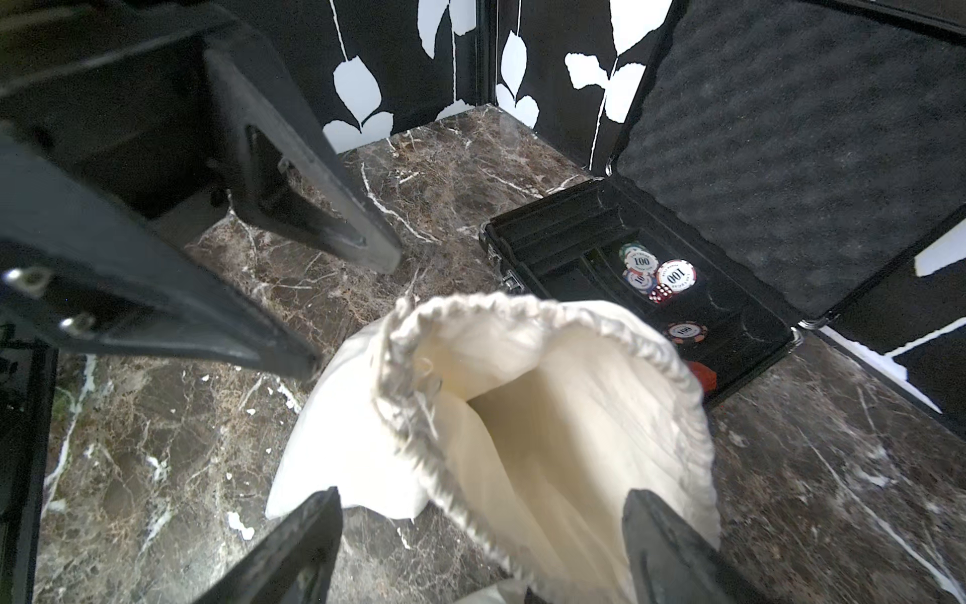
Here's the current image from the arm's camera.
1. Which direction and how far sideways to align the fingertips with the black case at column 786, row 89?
Right by 271mm.
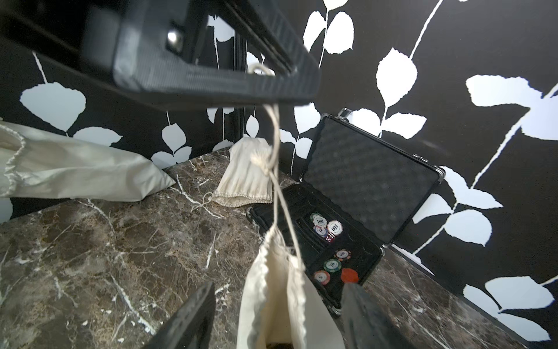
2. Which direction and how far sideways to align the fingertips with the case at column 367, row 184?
Right by 221mm.
